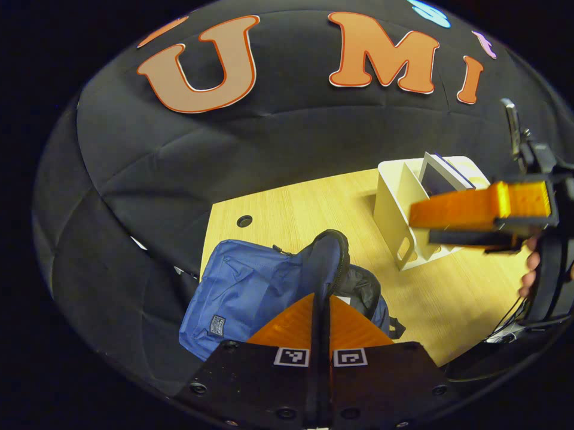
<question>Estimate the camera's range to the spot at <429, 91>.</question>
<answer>About 37.0cm.</answer>
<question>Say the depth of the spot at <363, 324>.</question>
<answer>About 8.8cm.</answer>
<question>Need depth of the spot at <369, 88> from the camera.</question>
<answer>About 39.5cm.</answer>
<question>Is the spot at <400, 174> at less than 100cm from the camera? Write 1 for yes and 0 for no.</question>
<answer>1</answer>
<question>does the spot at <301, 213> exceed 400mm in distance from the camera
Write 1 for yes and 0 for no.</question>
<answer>1</answer>
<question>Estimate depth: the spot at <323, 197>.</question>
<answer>About 66.5cm.</answer>
